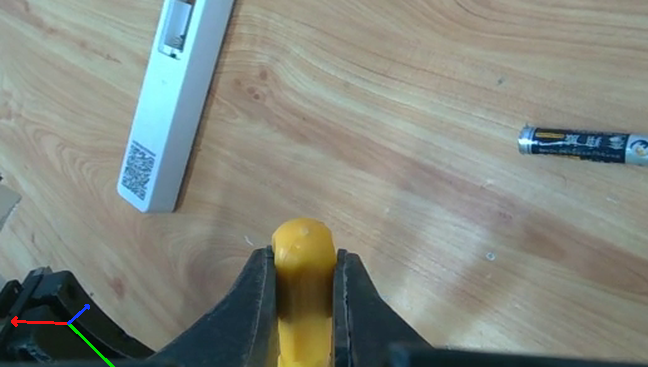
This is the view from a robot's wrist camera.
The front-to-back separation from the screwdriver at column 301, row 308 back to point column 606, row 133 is 1.7 inches.
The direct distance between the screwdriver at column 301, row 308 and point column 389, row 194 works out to 4.2 inches.
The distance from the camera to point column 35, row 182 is 16.9 inches.
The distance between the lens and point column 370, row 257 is 9.2 inches.
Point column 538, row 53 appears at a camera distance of 7.7 inches.
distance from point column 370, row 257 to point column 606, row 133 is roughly 4.0 inches
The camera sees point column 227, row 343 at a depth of 3.3 inches.
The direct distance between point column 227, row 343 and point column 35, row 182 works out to 16.1 inches.
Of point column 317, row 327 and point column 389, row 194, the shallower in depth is point column 317, row 327.
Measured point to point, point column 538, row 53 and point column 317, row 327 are 5.0 inches apart.
